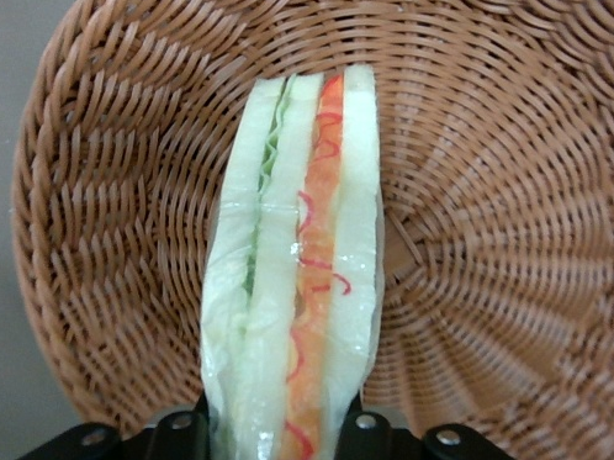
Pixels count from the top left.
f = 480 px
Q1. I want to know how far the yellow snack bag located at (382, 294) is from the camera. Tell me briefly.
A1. I can't spot any yellow snack bag.

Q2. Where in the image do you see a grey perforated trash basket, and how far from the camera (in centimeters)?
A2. I can't tell, because I don't see any grey perforated trash basket.

